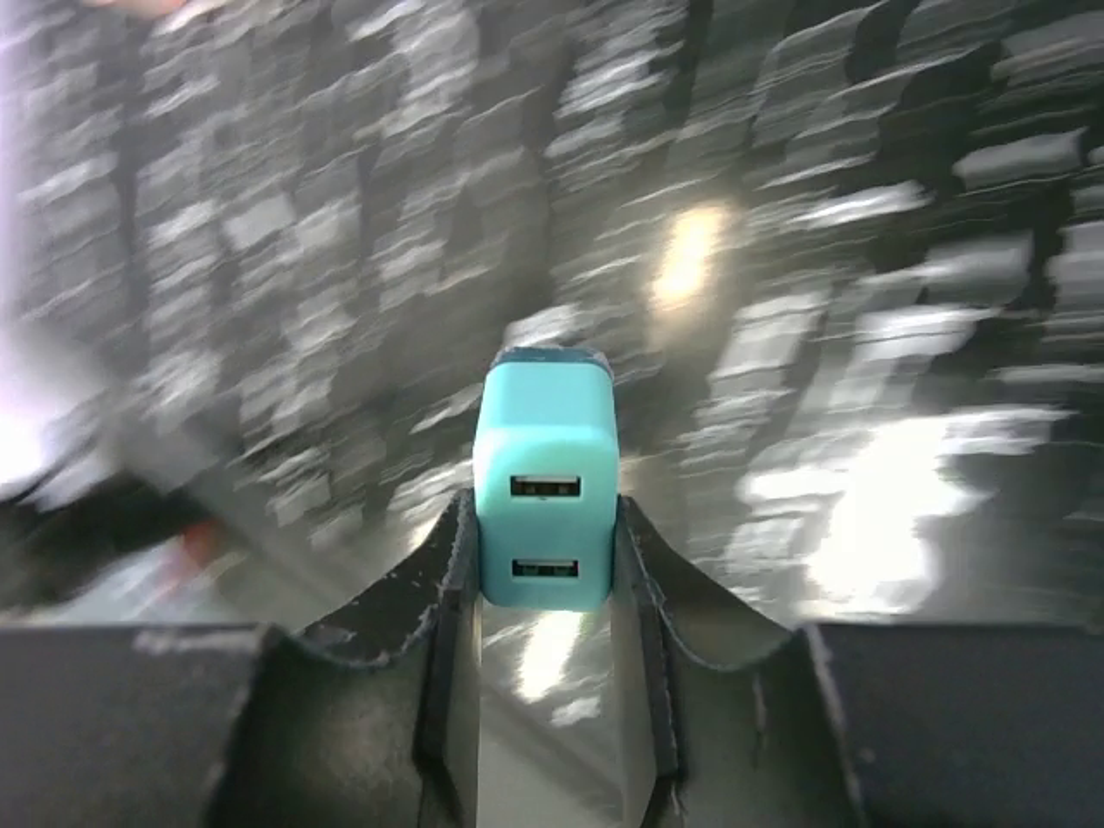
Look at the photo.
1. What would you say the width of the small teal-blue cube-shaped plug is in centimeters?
2.5cm
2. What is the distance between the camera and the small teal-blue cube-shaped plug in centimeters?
11.7cm
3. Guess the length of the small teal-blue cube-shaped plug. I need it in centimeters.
5.2cm
